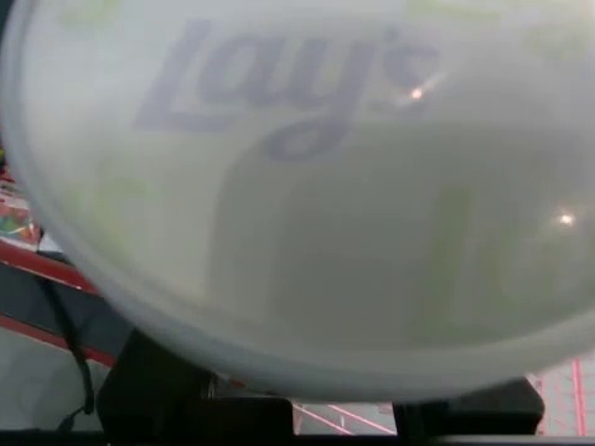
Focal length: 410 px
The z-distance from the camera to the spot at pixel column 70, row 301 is 104.5 centimetres.
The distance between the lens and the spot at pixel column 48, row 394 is 99.0 centimetres.
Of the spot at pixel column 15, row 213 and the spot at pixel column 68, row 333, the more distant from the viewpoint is the spot at pixel column 68, row 333.
